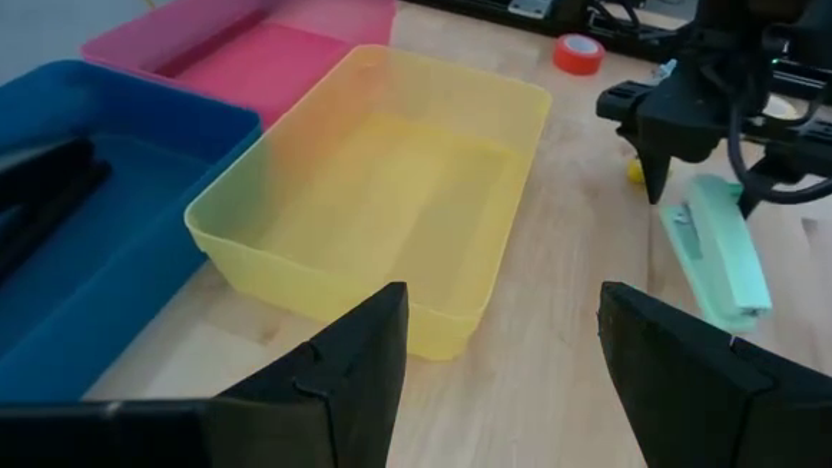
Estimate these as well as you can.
<question>Quick one: fingertip distance to the blue bin at (78, 301)? Roughly is fine.</question>
<answer>approximately 9 inches</answer>
<question>What is the projected distance from the fingertips to the yellow bin at (364, 201) along the approach direction? Roughly is fine.</question>
<answer>approximately 10 inches</answer>
<question>Tell me the sideways distance I'd have to cover to line up with the yellow bin at (364, 201). Roughly is fine.</question>
<answer>left: 3 inches</answer>
